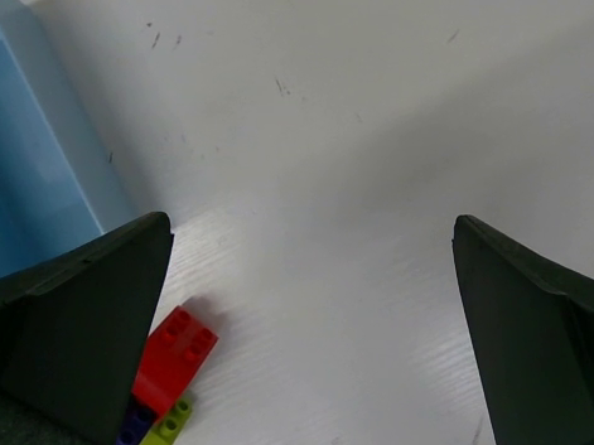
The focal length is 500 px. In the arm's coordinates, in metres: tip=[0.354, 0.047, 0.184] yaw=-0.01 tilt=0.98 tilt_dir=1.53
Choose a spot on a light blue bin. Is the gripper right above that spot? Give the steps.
Light blue bin: pixel (17, 184)
Spot straight below the gripper: (310, 220)
Offset right in the picture: about -0.180 m
Offset up in the picture: about 0.021 m
Picture right, in the arm's axes = (cos(yaw), sin(yaw)) = (cos(-0.01), sin(-0.01)) = (1.000, -0.010)
Picture up, in the arm's axes = (-sin(yaw), cos(yaw)) = (0.010, 1.000)
Move = offset right * picture right + offset up * picture up = -0.180 * (1.000, -0.010) + 0.021 * (0.010, 1.000) = (-0.180, 0.023) m
Target = tip + move = (0.354, 0.047) + (-0.180, 0.023) = (0.174, 0.070) m
Distance to move = sqrt((-0.180)^2 + 0.023^2) = 0.181 m
Lined up (within 0.02 m)? 0.181 >= 0.02, so no
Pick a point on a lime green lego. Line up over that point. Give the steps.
Lime green lego: pixel (162, 436)
Spot straight below the gripper: (310, 220)
Offset right in the picture: about -0.081 m
Offset up in the picture: about -0.119 m
Picture right, in the arm's axes = (cos(yaw), sin(yaw)) = (cos(-0.01), sin(-0.01)) = (1.000, -0.010)
Picture up, in the arm's axes = (-sin(yaw), cos(yaw)) = (0.010, 1.000)
Move = offset right * picture right + offset up * picture up = -0.081 * (1.000, -0.010) + (-0.119) * (0.010, 1.000) = (-0.082, -0.118) m
Target = tip + move = (0.354, 0.047) + (-0.082, -0.118) = (0.272, -0.071) m
Distance to move = sqrt((-0.082)^2 + (-0.118)^2) = 0.144 m
Already lined up (within 0.02 m)? 0.144 >= 0.02, so no
